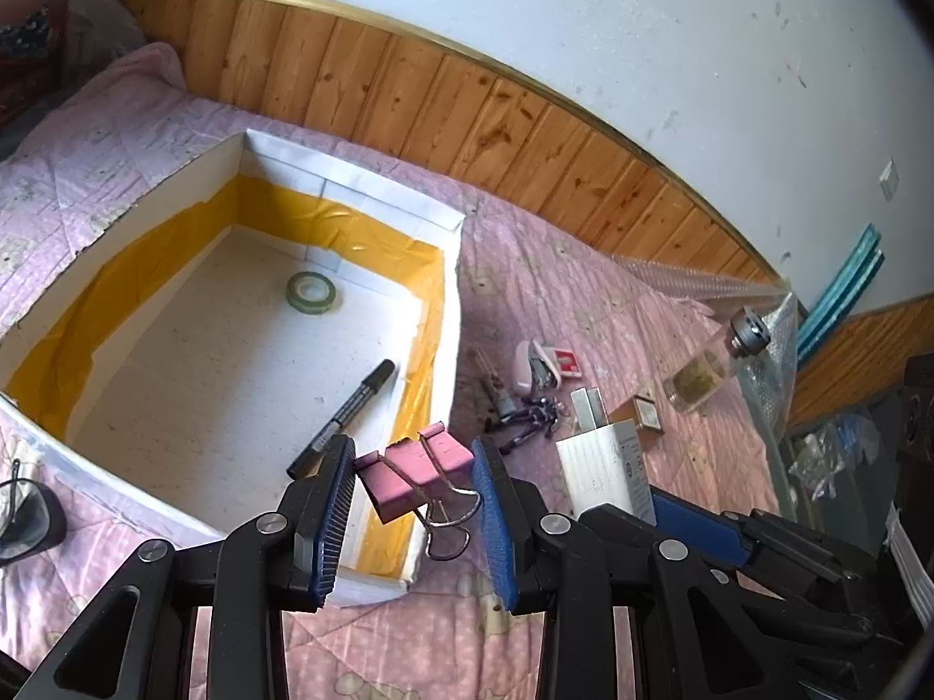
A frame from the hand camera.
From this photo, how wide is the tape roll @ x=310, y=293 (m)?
0.048 m
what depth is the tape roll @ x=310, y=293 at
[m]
0.376 m
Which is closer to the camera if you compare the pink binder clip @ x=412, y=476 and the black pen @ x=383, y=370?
the pink binder clip
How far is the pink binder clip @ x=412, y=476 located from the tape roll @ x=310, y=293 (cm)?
29.0 cm
